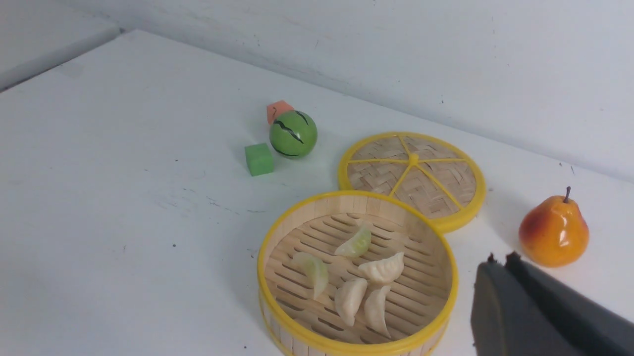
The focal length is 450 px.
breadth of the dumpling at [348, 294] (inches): 1.2
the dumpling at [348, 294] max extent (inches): 1.7
